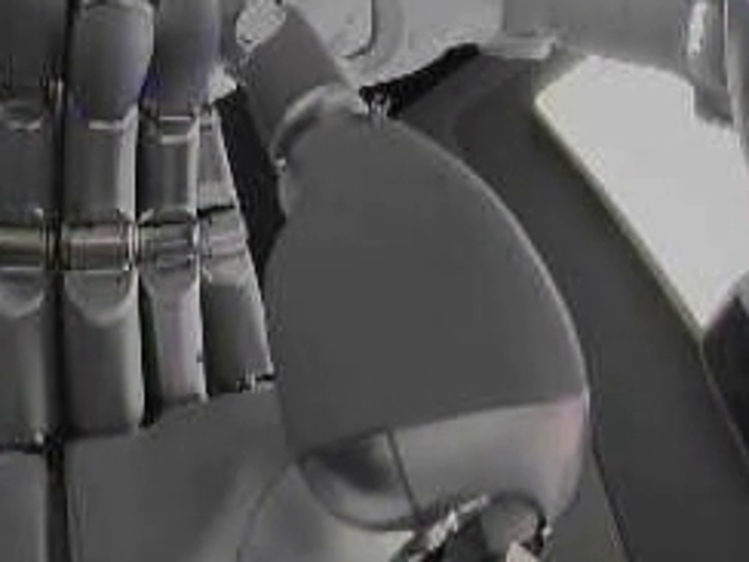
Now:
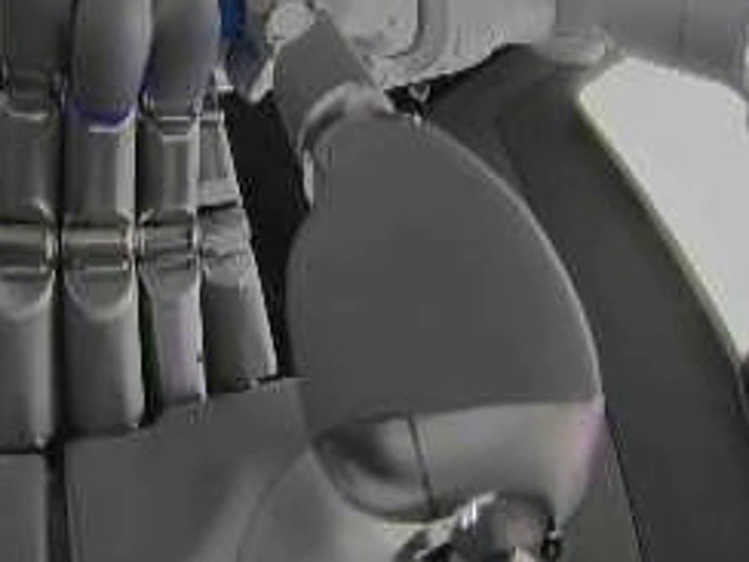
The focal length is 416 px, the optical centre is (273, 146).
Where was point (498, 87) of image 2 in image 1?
[459, 96]
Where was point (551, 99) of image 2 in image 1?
[508, 105]
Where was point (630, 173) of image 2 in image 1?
[588, 173]
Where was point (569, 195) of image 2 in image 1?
[528, 197]
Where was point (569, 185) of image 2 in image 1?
[528, 188]
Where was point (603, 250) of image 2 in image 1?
[564, 249]
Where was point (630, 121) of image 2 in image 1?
[586, 122]
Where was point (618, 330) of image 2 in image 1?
[583, 325]
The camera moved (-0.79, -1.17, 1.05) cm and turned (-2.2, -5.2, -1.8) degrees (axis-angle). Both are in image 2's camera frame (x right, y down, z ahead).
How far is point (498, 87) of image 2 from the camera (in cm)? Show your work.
Match in image 1: (459, 96)
Lens distortion: too large to triangulate
Estimated depth ≈ 272.3 cm
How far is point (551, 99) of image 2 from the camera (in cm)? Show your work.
Match in image 1: (508, 105)
Lens distortion: too large to triangulate
Estimated depth ≈ 243.0 cm
